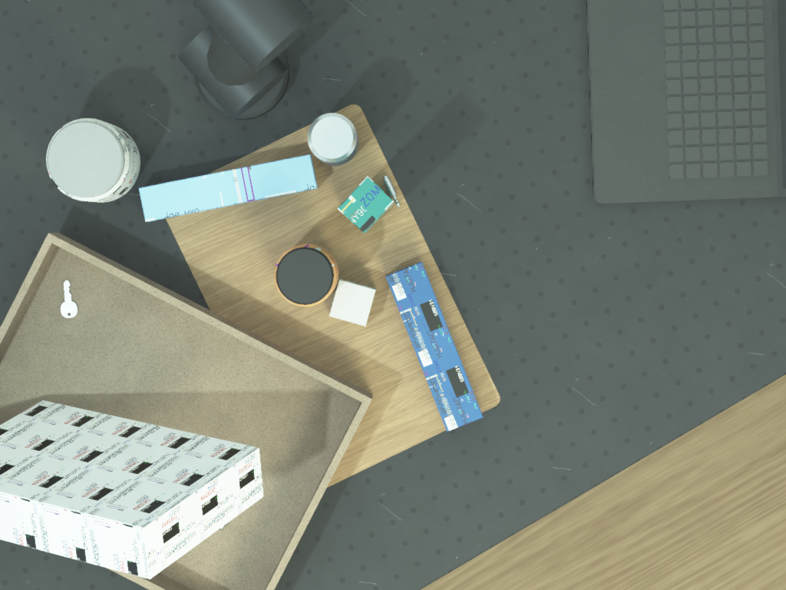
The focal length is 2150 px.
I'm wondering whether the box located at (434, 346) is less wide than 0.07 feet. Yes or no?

No.

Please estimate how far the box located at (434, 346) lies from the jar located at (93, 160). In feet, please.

approx 1.4 feet

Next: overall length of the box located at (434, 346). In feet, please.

About 0.6 feet, I think.

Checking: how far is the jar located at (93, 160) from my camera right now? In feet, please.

7.6 feet.

